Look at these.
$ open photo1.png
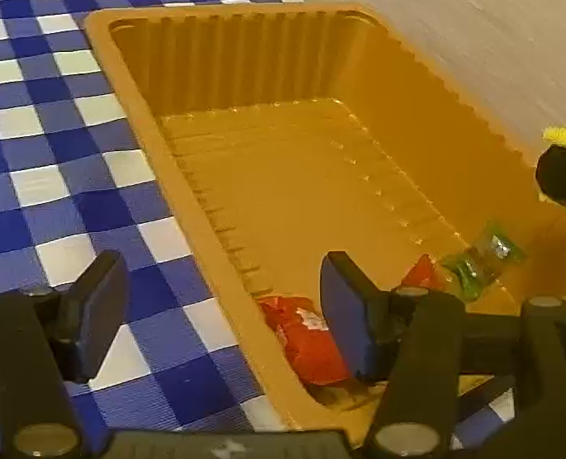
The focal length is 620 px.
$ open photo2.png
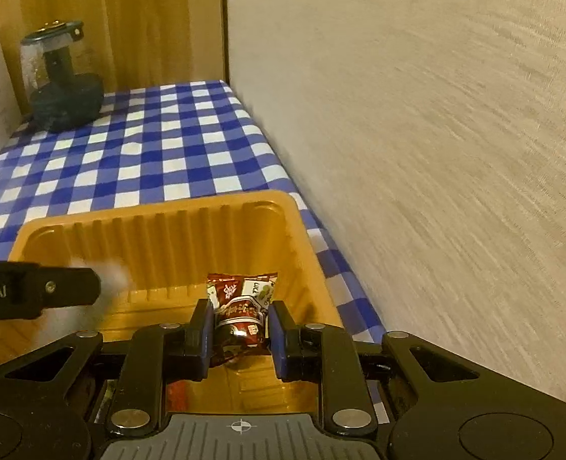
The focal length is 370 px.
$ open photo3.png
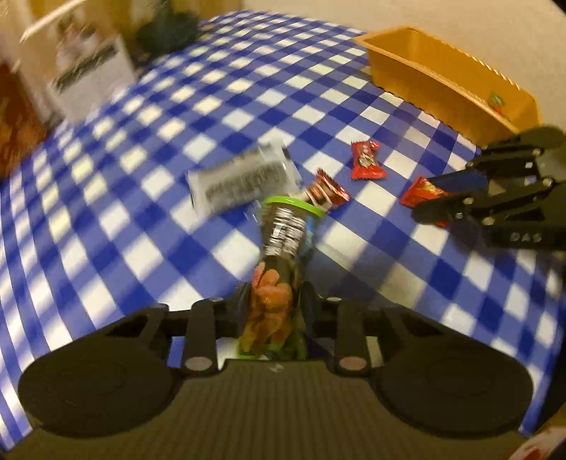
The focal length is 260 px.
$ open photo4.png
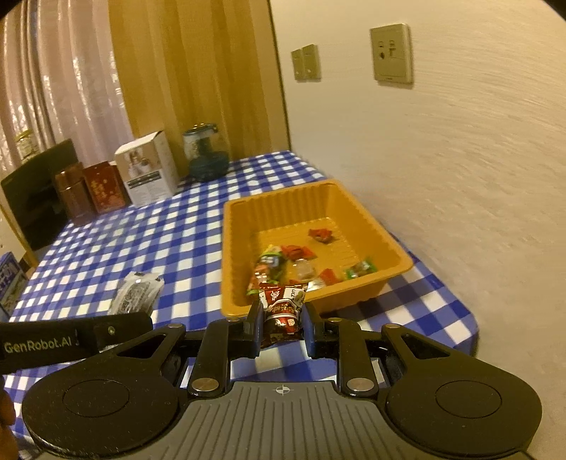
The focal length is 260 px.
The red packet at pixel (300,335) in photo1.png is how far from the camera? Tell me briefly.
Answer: About 25.4 cm from the camera.
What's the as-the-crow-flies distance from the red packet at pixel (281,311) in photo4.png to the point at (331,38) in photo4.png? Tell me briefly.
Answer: About 50.9 cm, straight-line.
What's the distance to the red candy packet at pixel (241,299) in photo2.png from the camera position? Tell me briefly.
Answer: 14.4 cm, roughly.
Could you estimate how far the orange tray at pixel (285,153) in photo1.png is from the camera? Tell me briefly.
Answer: Roughly 38.5 cm from the viewpoint.
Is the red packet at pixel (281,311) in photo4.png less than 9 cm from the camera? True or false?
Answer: false
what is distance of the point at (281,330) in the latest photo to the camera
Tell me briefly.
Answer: It's 13.0 cm away.
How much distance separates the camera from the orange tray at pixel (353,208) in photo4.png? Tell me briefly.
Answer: Close to 39.5 cm.
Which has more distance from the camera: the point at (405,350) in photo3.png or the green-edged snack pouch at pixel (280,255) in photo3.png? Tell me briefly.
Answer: It would be the green-edged snack pouch at pixel (280,255) in photo3.png.
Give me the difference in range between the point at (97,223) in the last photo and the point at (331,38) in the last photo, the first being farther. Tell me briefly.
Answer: Just about 28.2 cm.
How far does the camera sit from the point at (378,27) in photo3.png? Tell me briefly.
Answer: I'd say 40.5 cm.
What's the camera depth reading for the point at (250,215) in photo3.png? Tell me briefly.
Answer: 20.8 cm or so.
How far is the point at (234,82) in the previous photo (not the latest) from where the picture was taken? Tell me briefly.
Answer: Close to 31.5 cm.
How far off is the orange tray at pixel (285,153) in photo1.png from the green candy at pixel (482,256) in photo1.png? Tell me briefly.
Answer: roughly 13.7 cm
